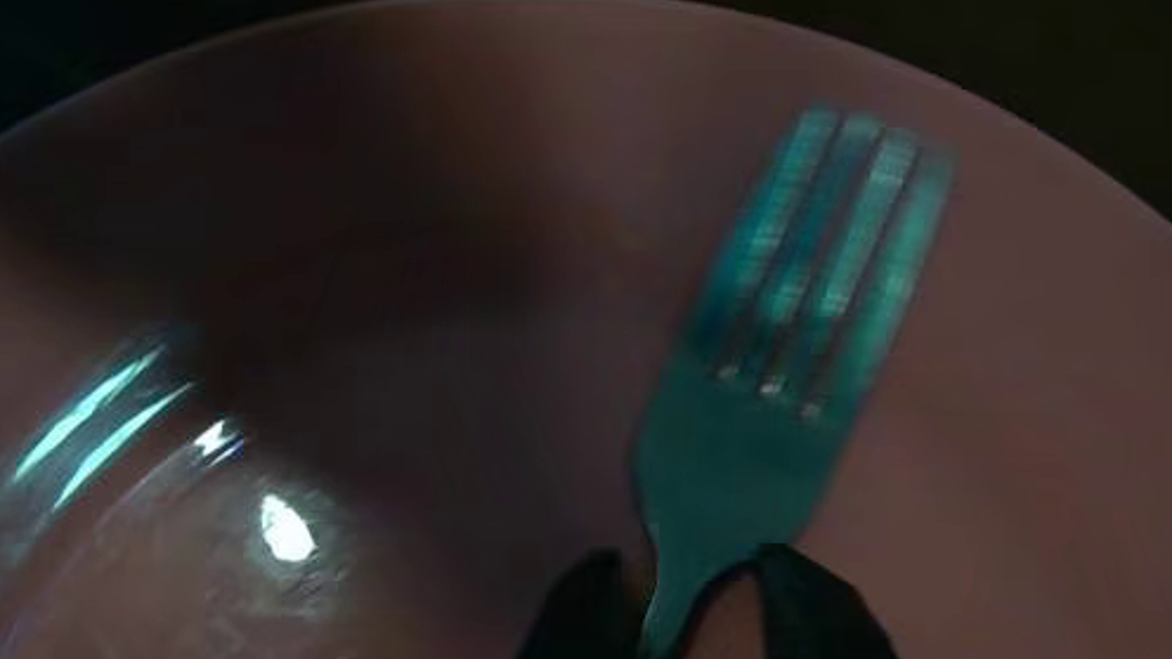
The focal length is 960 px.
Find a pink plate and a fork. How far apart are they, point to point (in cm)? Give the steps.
Pink plate: at (183, 603), depth ≈ 10.5 cm
Fork: at (780, 350), depth ≈ 11.2 cm
Offset across the image ≈ 7.3 cm
Depth offset = 11.2 - 10.5 = 0.7 cm
Distance = sqrt(offset across the image^2 + depth offset^2) = sqrt(7.3^2 + 0.7^2) = 7.3 cm
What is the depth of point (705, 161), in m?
0.112
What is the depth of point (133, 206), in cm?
10.6
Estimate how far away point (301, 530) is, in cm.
10.9
